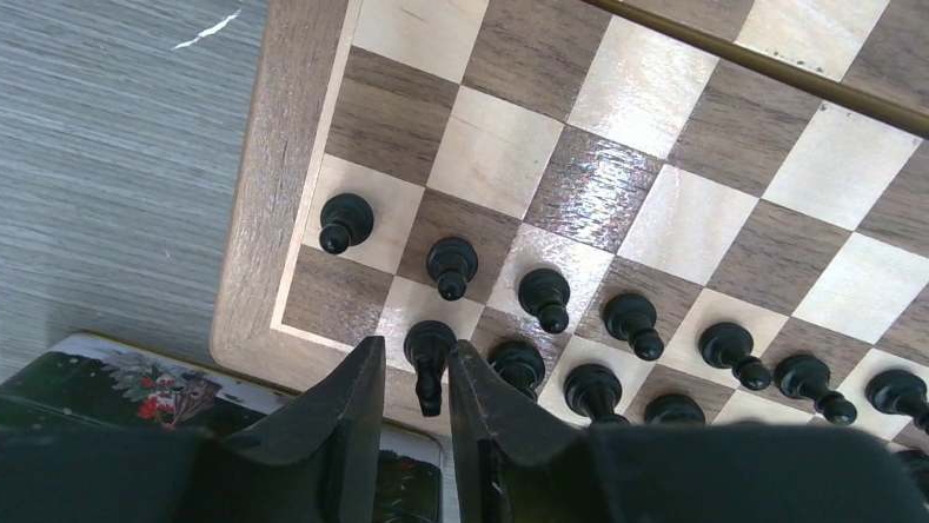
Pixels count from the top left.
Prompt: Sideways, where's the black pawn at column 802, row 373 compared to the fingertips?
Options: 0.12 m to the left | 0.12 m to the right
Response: 0.12 m to the right

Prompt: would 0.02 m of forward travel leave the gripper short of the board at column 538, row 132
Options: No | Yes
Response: Yes

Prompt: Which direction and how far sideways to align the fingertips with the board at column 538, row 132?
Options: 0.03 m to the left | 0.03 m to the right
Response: 0.03 m to the right

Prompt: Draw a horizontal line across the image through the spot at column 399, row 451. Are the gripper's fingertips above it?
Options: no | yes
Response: yes

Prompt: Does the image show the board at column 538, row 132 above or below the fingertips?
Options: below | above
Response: above

